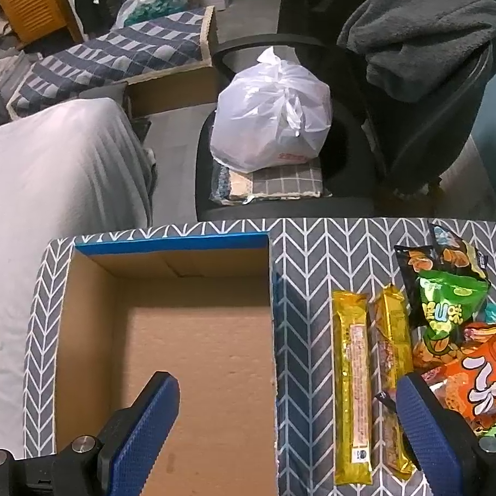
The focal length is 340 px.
Along the camera's viewing axis, the yellow packet at 353,396 is 33.9 centimetres out.
Between the yellow packet at 353,396 and the blue-walled cardboard box at 186,308, the distance is 22.5 centimetres.
Side to side, the width of the yellow packet at 353,396 is about 3.9 centimetres.
